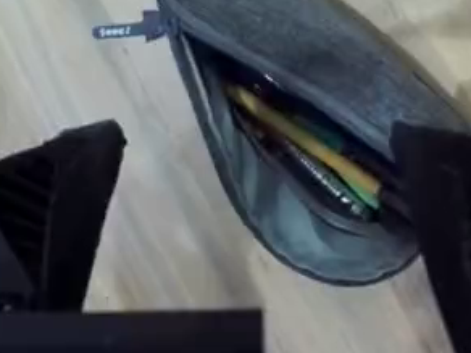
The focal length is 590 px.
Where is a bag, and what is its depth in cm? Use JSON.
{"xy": [273, 45], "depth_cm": 30.6}
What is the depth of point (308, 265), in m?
0.319
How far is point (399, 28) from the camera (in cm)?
36.5
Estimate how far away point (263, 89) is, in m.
0.353
